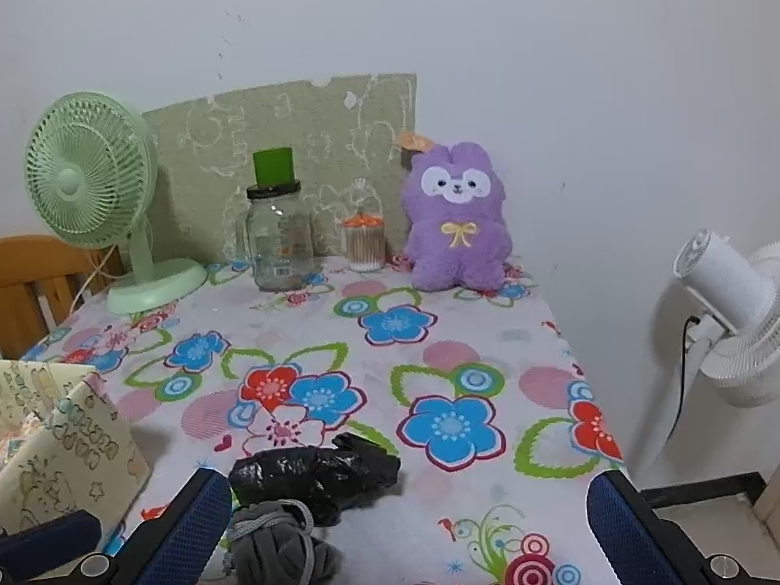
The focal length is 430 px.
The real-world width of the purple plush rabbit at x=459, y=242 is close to 12.1 cm.
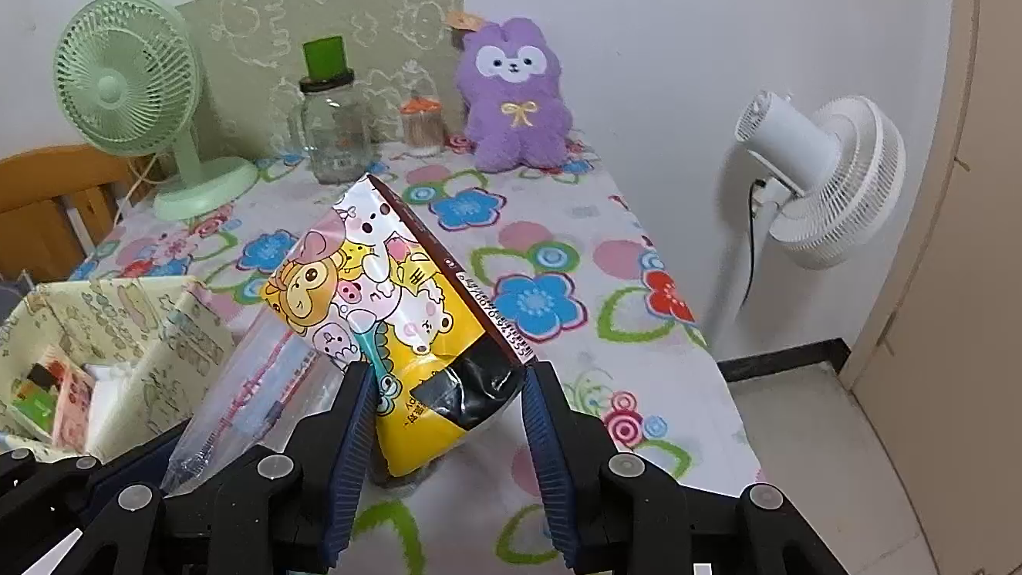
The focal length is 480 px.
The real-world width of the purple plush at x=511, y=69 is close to 12.3 cm.
